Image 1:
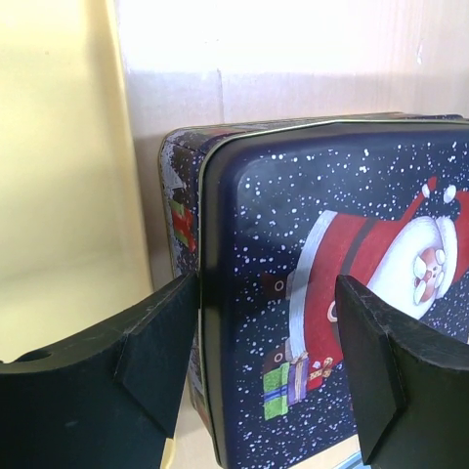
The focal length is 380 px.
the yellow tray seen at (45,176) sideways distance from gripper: 86 millimetres left
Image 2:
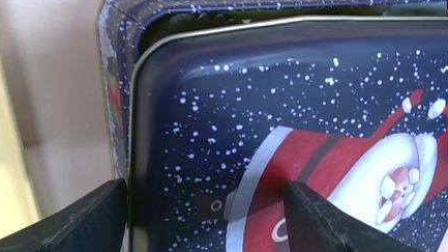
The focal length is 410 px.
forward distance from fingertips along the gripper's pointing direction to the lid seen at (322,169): 7 millimetres
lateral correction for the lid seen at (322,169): 44 millimetres right
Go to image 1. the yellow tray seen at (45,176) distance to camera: 148 millimetres
